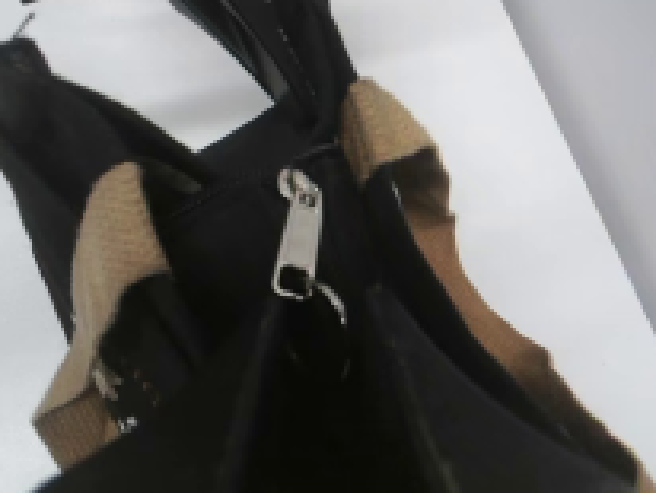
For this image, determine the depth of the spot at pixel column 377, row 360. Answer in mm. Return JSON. {"answer_mm": 100}
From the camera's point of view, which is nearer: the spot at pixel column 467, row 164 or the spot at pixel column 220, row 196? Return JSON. {"answer": "spot at pixel column 220, row 196"}
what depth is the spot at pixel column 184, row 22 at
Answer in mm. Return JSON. {"answer_mm": 331}
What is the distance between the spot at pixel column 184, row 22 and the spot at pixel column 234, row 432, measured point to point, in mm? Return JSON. {"answer_mm": 319}
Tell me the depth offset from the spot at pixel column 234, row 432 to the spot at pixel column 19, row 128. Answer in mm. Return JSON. {"answer_mm": 63}
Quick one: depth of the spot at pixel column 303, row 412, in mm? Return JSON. {"answer_mm": 120}
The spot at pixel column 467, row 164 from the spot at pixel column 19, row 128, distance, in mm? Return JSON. {"answer_mm": 281}
